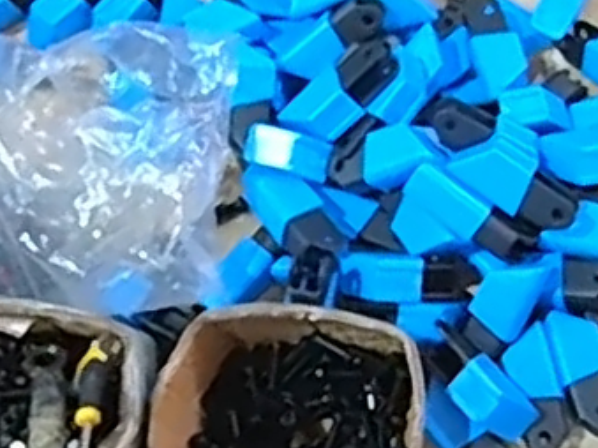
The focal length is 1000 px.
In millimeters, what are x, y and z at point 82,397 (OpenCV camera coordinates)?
(-133, 108, 648)

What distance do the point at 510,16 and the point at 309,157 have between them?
7.93 inches

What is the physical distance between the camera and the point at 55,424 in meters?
0.639

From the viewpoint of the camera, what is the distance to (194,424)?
0.658 meters

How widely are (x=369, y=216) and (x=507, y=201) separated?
112mm

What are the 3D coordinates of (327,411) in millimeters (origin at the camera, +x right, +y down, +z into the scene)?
(19, 124, 666)

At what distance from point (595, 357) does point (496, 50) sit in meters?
0.234

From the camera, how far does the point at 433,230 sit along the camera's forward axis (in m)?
0.659

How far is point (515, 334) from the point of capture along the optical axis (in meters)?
0.649

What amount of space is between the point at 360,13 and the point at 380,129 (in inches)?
3.86

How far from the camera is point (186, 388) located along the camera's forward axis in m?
0.650

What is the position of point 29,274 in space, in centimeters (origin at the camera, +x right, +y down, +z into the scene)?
(-18.2, 3.4, 71.6)

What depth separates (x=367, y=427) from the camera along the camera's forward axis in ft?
2.140

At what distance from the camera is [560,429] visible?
2.081 feet

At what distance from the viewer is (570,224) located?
2.129 feet

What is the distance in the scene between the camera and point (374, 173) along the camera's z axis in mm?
678

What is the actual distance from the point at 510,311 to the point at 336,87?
0.622 ft

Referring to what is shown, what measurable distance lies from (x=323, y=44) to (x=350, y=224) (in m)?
0.135
